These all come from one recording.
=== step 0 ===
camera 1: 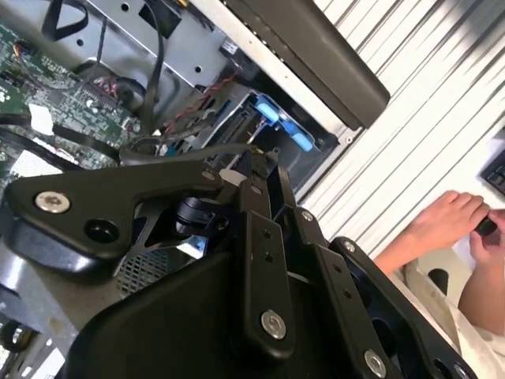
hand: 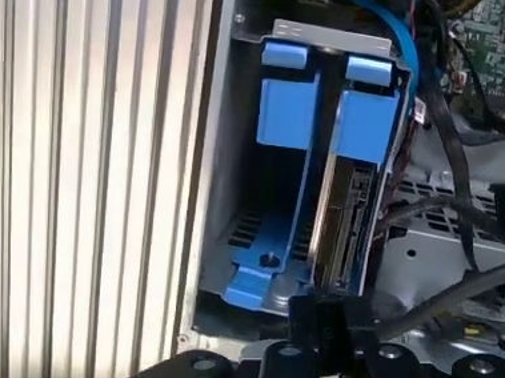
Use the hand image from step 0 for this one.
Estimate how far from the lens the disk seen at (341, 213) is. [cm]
~21.6 centimetres.
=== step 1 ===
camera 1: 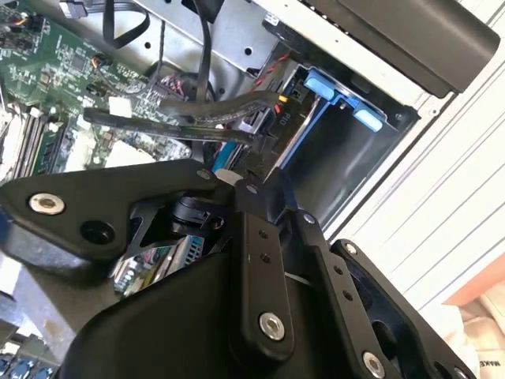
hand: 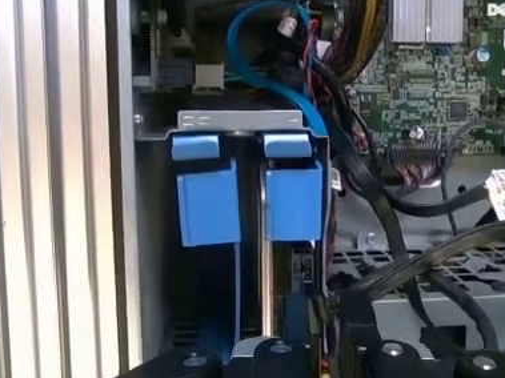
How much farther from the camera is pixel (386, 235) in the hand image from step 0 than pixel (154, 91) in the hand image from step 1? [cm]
7.5 centimetres.
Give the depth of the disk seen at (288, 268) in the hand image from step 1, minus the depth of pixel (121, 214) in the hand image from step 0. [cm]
-21.0 centimetres.
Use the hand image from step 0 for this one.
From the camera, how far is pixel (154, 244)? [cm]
~41.5 centimetres.
